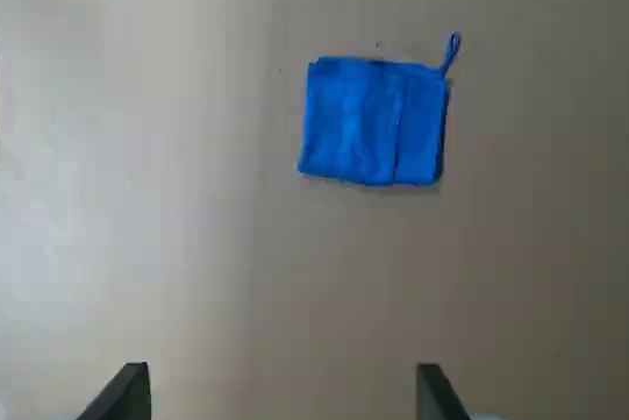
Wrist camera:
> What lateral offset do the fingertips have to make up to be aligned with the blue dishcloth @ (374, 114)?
Roughly 8.6 centimeters right.
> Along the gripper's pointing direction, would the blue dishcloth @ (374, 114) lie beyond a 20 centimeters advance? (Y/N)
Y
